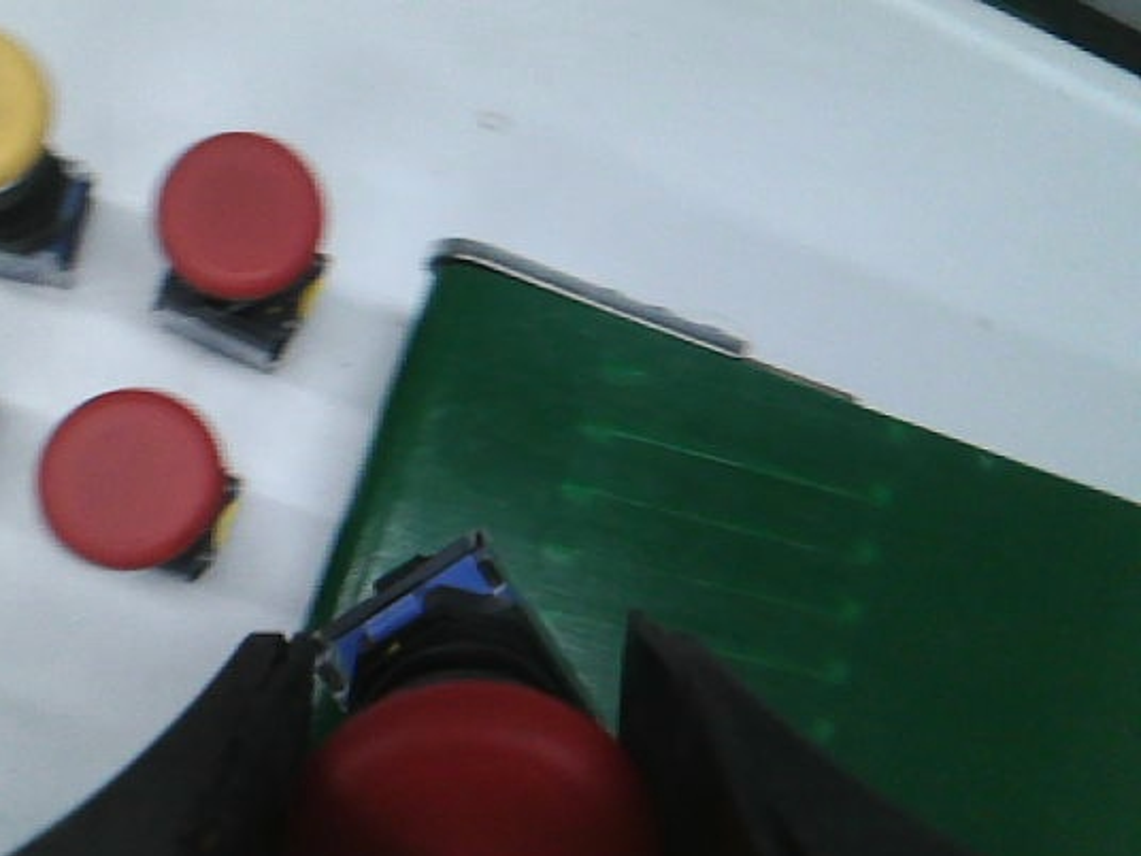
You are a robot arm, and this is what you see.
Input: need width of the red button at column 239, row 207
Output: 3.6 centimeters.
